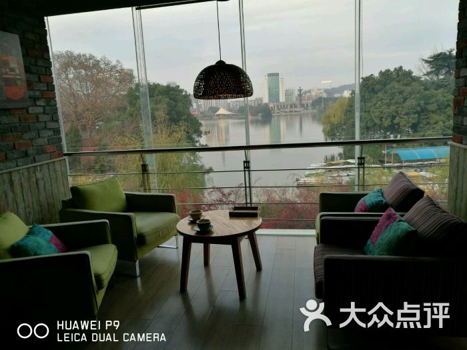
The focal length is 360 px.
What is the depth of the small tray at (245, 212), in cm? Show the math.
Edges: (228, 211), (258, 211)
True size ≈ 27.6 cm
Apparent size = 258 - 228 = 30 px
Distance from the camera = focal length · true size / apparent size = 360 · 27.6 / 30 = 331.2 cm
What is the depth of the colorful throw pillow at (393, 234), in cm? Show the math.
Edges: (365, 243), (415, 243)
True size ≈ 31.5 cm
Apparent size = 415 - 365 = 50 px
Distance from the camera = focal length · true size / apparent size = 360 · 31.5 / 50 = 226.8 cm
